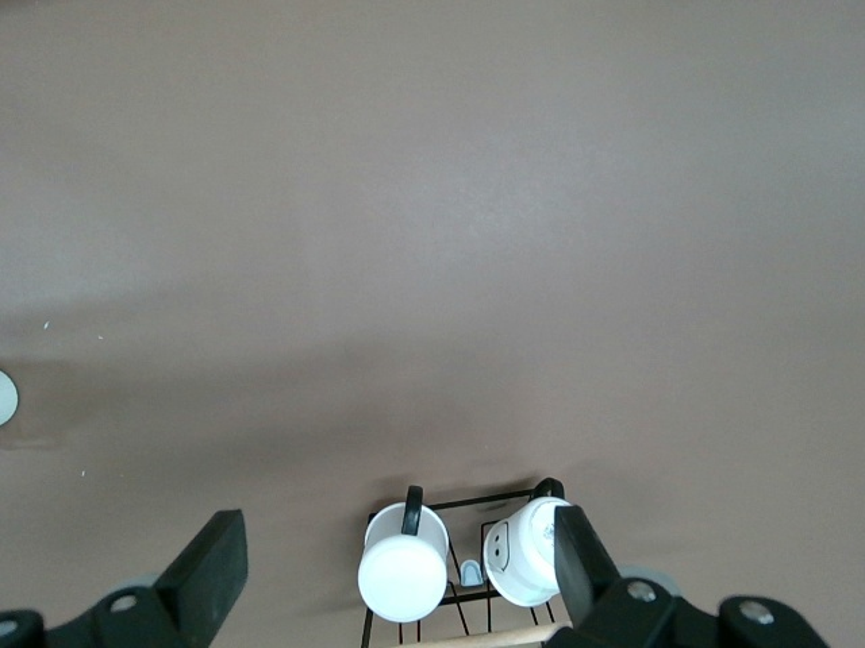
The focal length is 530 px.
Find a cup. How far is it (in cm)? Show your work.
Position in the image: (403, 563)
Edges: (364, 552), (447, 555)
Size in pixels = sqrt((447 - 364)^2 + (555 - 552)^2) = 83 px
True size ≈ 8.8 cm
Distance from the camera = focal length * true size / size in pixels = 530 * 8.8 / 83 = 56.2 cm
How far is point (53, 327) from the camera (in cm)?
61.8
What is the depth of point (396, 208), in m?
0.612
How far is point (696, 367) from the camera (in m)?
0.646
